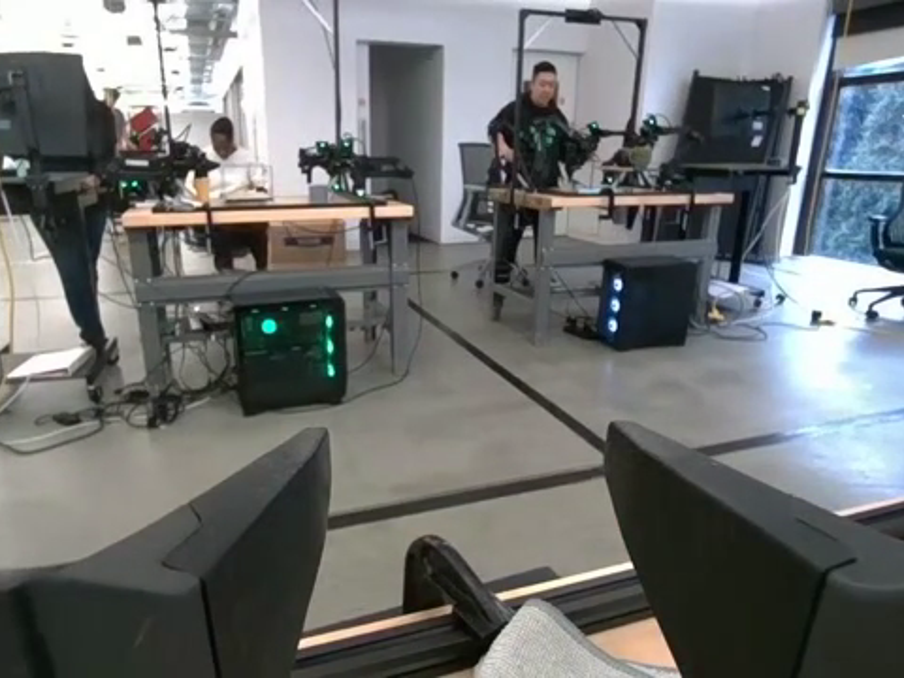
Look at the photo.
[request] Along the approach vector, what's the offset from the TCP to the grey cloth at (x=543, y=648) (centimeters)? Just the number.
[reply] 12.7
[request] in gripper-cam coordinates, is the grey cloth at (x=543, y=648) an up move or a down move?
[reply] down
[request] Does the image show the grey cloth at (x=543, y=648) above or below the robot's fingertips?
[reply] below
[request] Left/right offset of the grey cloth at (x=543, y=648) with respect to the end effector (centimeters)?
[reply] 5.3 to the right
